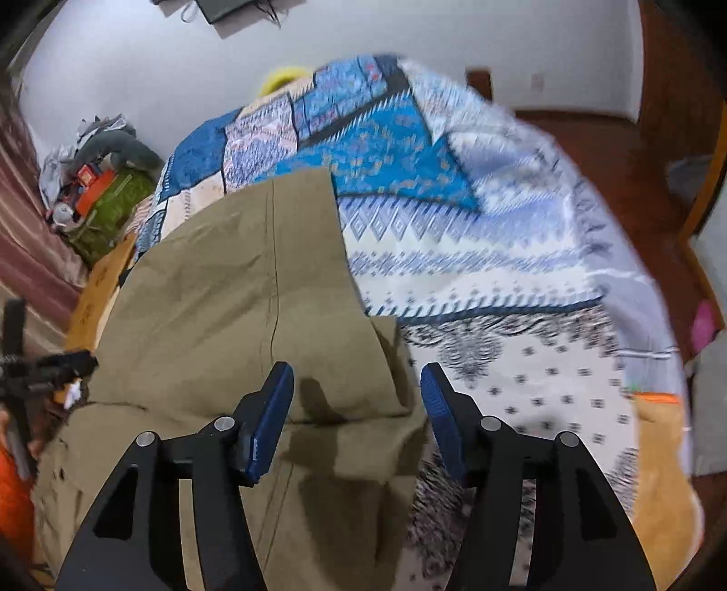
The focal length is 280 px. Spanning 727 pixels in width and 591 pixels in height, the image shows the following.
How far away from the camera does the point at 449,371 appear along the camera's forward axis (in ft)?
0.615

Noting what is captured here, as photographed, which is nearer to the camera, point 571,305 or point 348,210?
point 571,305

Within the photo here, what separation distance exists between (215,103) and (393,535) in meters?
1.608

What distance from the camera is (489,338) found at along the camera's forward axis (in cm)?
18.3

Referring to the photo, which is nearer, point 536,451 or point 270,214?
point 536,451

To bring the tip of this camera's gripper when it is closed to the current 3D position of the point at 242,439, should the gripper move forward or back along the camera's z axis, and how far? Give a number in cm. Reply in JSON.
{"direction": "back", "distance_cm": 5.9}

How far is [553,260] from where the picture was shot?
0.649 feet

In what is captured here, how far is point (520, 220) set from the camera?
22.7 cm

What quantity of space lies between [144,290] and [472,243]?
28.8 centimetres

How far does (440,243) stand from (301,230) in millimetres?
120

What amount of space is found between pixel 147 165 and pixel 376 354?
1.767 meters

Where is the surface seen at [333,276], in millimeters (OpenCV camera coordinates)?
(-16, -19, 208)

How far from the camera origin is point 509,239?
0.740ft

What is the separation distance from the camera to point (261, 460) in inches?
2.73

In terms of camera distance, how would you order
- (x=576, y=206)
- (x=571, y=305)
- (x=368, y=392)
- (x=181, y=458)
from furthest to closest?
1. (x=576, y=206)
2. (x=571, y=305)
3. (x=368, y=392)
4. (x=181, y=458)

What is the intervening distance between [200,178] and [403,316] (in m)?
0.544

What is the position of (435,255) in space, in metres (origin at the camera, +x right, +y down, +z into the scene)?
(0.068, -0.040, 0.228)

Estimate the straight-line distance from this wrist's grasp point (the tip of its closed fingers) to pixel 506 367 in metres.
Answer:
0.107

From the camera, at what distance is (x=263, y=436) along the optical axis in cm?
7.5

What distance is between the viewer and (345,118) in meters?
0.398

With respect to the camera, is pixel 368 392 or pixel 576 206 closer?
pixel 368 392

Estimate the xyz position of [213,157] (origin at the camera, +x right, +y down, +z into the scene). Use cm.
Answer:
(-31.1, -31.7, 50.1)

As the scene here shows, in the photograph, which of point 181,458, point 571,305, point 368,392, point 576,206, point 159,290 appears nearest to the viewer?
point 181,458

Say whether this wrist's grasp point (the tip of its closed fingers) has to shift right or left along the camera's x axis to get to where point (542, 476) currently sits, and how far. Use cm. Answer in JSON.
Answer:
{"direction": "right", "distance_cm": 5.5}

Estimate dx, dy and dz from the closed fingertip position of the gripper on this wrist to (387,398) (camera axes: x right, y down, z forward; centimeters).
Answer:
(1.7, 1.7, 2.1)

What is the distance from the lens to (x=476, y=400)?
16.4cm

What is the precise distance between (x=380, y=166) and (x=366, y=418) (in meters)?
0.245
